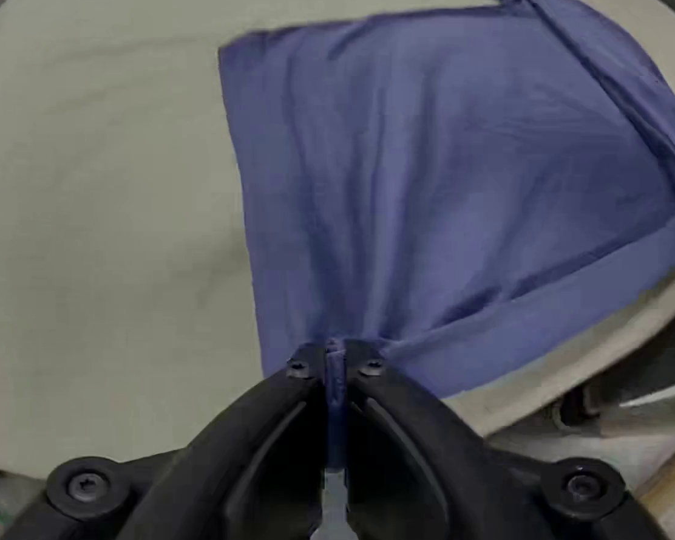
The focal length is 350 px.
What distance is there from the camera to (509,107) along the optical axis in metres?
0.280

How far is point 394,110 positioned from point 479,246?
0.457ft

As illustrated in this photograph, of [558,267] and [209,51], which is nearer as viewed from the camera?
[558,267]

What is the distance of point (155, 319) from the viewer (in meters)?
0.218

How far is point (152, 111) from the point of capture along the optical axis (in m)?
0.288

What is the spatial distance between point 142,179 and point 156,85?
5.26 inches

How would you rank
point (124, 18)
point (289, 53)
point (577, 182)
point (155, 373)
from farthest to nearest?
point (124, 18) > point (289, 53) > point (577, 182) > point (155, 373)

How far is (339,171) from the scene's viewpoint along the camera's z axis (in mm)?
258

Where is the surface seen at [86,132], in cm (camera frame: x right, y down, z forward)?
(-26.7, -13.1, 28.1)

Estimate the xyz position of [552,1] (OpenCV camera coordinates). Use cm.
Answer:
(33.1, -37.3, 33.6)

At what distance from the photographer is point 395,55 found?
11.79 inches

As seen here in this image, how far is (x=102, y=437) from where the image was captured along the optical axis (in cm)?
18.9

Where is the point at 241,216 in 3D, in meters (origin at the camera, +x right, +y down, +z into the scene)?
(-0.071, -0.038, 0.246)

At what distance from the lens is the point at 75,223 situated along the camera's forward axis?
24.2cm

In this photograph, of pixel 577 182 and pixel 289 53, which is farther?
pixel 289 53

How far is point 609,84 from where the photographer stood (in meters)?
0.293

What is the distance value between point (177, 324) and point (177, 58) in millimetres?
310

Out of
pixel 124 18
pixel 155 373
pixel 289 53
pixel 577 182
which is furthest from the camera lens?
pixel 124 18

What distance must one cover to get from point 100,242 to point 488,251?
29.7 cm

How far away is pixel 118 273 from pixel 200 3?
1.384 feet

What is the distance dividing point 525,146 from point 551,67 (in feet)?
0.494

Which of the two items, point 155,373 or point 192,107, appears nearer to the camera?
point 155,373

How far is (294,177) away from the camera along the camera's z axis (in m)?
0.256
